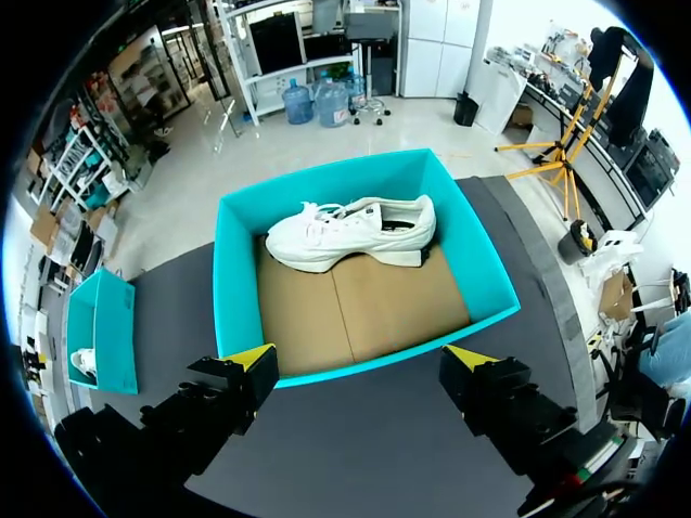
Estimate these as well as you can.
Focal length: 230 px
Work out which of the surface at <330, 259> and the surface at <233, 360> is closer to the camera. The surface at <233, 360>.
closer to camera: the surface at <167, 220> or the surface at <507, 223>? The surface at <507, 223>.
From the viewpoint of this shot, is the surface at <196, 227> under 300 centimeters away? Yes.
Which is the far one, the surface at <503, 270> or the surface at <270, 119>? The surface at <270, 119>.
